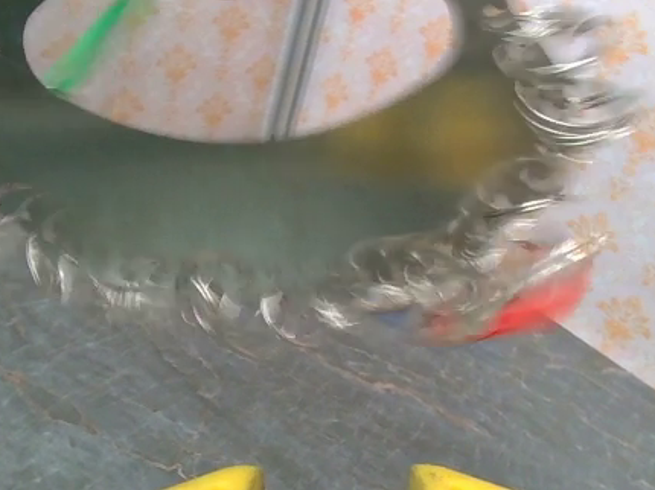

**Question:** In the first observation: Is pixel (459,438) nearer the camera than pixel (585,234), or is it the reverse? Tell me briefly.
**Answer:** That would be pixel (459,438).

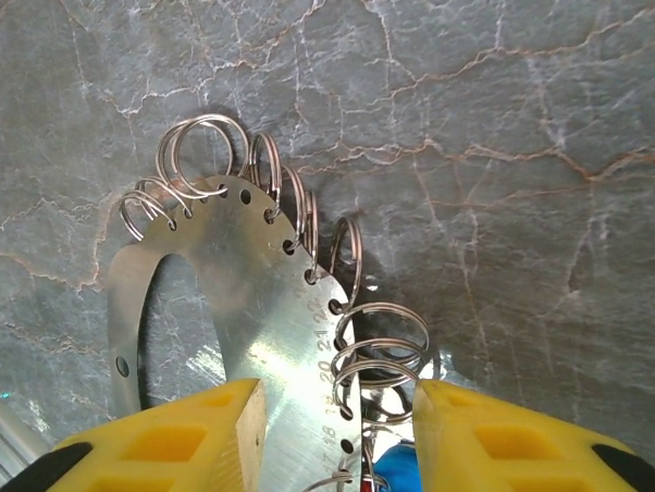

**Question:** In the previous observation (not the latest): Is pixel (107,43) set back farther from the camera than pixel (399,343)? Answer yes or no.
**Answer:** Yes.

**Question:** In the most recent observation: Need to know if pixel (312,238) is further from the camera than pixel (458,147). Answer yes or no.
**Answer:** Yes.

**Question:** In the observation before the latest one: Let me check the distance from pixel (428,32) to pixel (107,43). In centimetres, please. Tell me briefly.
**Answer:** It comes to 39.3 cm.

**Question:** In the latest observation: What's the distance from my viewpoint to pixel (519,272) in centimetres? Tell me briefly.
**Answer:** Estimated at 8.9 cm.

